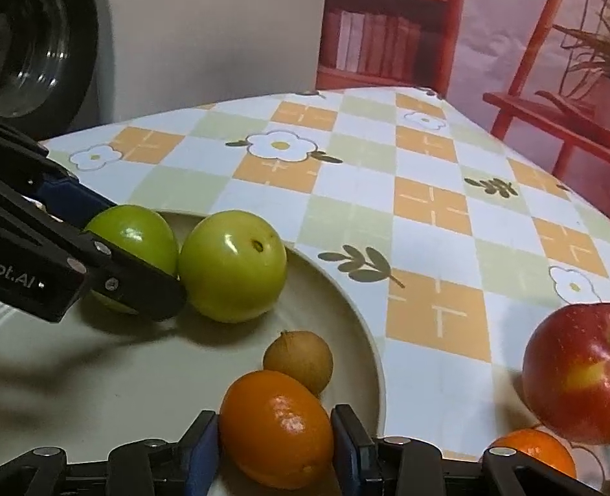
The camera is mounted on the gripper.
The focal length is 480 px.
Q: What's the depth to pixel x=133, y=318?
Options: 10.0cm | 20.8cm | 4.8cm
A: 20.8cm
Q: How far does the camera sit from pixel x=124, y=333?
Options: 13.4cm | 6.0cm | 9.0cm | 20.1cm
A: 20.1cm
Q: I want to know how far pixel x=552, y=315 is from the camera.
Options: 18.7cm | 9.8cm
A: 18.7cm
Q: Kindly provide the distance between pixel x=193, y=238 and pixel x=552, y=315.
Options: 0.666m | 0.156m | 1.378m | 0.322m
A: 0.156m
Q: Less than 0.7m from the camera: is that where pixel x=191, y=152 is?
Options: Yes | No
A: Yes
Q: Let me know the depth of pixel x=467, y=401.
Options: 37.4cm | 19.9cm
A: 19.9cm
